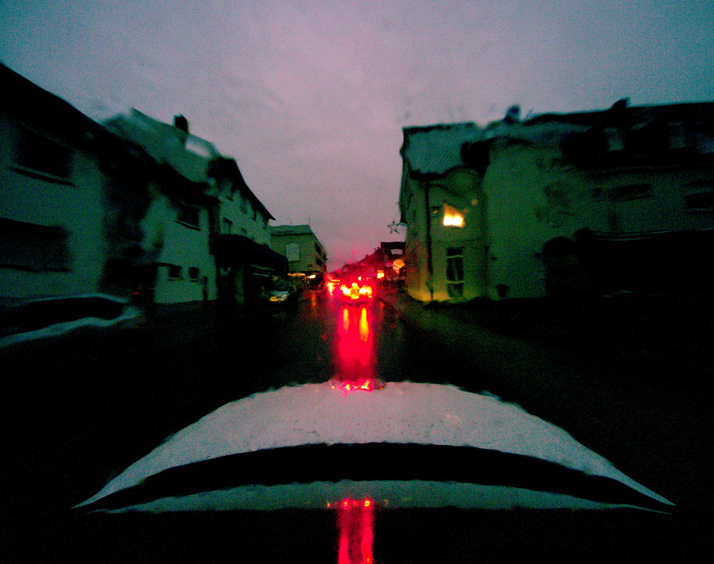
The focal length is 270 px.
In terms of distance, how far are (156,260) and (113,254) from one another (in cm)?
211

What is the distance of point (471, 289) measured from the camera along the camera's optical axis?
13757mm

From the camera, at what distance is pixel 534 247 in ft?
42.9

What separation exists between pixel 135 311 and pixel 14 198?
234 inches

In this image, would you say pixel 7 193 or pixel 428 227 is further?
pixel 428 227

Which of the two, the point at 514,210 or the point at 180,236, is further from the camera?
the point at 180,236

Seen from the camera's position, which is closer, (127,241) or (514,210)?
(127,241)

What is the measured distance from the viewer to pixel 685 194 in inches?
508

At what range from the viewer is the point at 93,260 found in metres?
9.74

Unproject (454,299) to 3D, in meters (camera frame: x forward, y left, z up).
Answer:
(13.98, -4.87, -0.97)

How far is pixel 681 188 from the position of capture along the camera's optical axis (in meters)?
12.9

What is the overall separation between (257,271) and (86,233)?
43.7 feet

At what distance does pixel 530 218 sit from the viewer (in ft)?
43.0

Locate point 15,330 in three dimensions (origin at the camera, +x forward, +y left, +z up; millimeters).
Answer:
(3763, 4875, -701)

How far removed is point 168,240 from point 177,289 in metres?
2.50

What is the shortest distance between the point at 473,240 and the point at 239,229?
18.7m

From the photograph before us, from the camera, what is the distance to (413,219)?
16324mm

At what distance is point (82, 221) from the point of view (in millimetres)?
9335

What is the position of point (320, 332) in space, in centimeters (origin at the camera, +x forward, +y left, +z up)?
(795, 122, -152)

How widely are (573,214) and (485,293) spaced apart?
5.71 metres

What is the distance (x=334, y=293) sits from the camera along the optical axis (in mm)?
17658

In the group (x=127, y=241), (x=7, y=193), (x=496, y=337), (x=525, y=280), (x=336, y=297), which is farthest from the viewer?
(x=336, y=297)

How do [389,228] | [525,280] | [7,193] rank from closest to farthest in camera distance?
[7,193] < [525,280] < [389,228]
